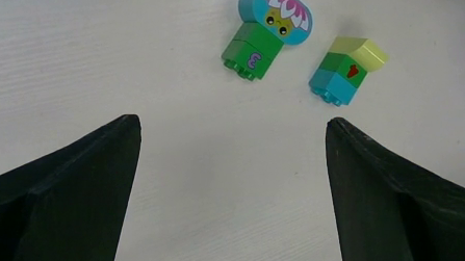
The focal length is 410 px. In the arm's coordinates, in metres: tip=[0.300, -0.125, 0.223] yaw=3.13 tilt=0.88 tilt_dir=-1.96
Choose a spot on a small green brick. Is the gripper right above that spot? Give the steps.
Small green brick: pixel (339, 63)
Going straight down, the gripper lands at: (137, 79)
Offset right in the image ~ 0.179 m
Offset up in the image ~ 0.012 m
Image right, in the arm's axes = (cos(yaw), sin(yaw)) = (cos(3.13), sin(3.13)) = (-1.000, 0.012)
Image up, in the arm's axes = (-sin(yaw), cos(yaw)) = (-0.012, -1.000)
Move = offset right * image right + offset up * image up = 0.179 * (-1.000, 0.012) + 0.012 * (-0.012, -1.000) = (-0.179, -0.010) m
Target = tip + move = (0.300, -0.125) + (-0.179, -0.010) = (0.121, -0.135) m
Distance to move = sqrt((-0.179)**2 + (-0.010)**2) = 0.179 m
Lined up (within 0.02 m)? 0.179 >= 0.02, so no
